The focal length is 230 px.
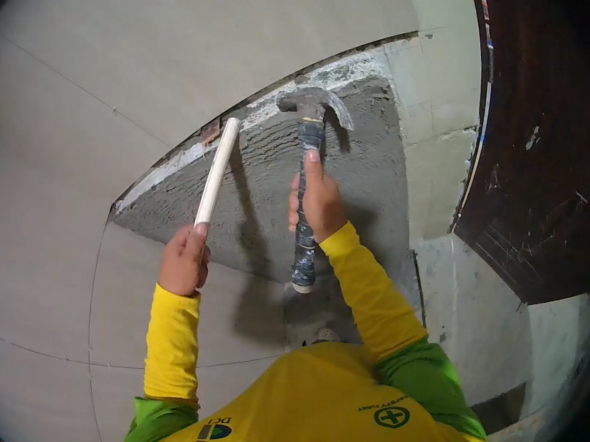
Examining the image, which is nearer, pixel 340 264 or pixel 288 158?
pixel 340 264

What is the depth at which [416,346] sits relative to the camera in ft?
0.879

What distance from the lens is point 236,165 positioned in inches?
17.51

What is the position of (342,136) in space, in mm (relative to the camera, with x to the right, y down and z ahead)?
(89, -157, 397)

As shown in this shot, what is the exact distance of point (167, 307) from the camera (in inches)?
10.19

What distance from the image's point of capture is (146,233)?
2.287ft

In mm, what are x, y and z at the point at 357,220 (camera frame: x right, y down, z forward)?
(206, -3, 732)

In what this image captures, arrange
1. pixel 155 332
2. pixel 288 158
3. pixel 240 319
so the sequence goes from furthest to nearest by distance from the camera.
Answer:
1. pixel 240 319
2. pixel 288 158
3. pixel 155 332

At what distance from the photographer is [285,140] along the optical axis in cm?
39.2

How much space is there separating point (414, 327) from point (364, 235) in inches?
23.38

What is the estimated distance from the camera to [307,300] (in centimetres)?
144.7

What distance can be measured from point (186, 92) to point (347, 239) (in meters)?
0.374

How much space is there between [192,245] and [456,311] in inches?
53.89

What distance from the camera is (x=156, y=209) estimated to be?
0.565m

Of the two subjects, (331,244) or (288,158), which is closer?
(331,244)

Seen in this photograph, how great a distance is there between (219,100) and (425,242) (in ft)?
4.172

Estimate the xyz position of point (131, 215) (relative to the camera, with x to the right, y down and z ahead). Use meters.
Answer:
(-0.520, -0.020, 0.595)

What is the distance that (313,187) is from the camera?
30.4cm

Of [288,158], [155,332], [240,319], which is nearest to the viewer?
[155,332]

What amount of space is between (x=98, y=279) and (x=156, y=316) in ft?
1.769

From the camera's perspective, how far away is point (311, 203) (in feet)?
0.997

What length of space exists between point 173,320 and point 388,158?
0.499 m
